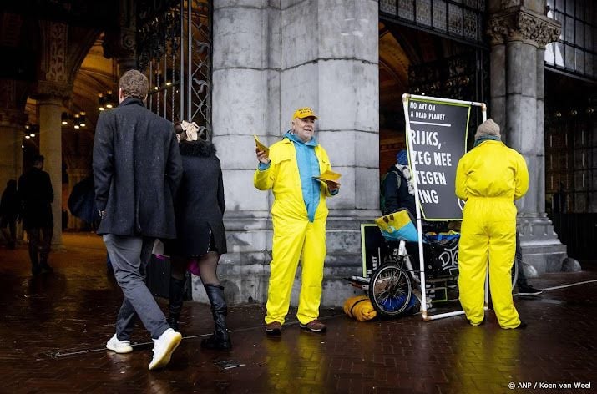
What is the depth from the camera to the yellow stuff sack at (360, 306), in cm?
603.1
